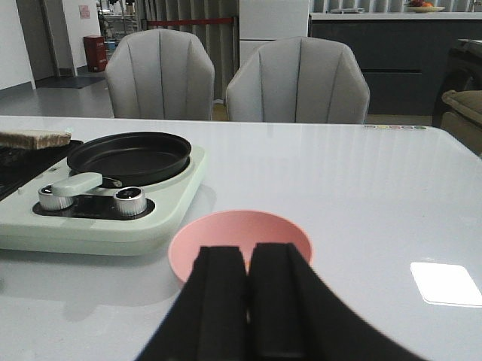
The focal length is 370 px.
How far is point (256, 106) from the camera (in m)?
1.320
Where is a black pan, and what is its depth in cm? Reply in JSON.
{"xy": [143, 158], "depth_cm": 54.6}
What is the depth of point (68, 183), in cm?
37.3
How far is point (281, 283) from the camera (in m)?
0.094
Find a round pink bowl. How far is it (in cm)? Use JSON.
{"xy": [242, 229], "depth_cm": 39.0}
